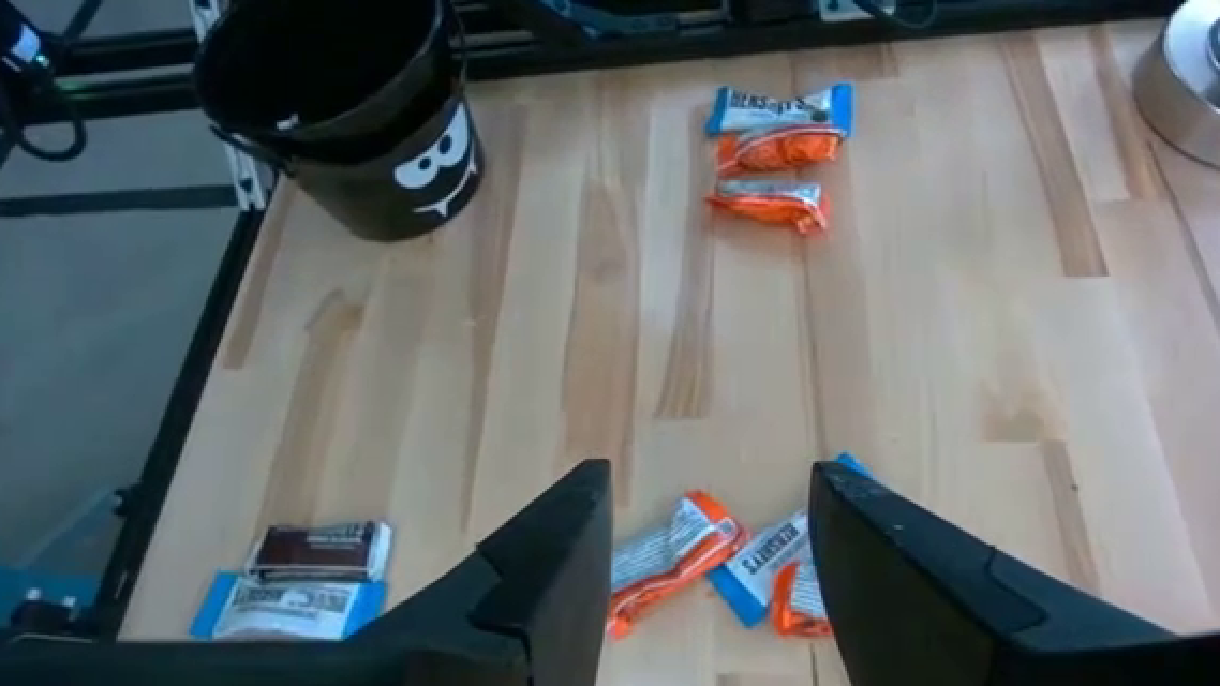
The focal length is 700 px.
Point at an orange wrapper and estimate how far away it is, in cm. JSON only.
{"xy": [682, 547], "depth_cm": 33.3}
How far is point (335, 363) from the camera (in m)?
0.426
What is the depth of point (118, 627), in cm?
36.6
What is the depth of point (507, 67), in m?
0.514
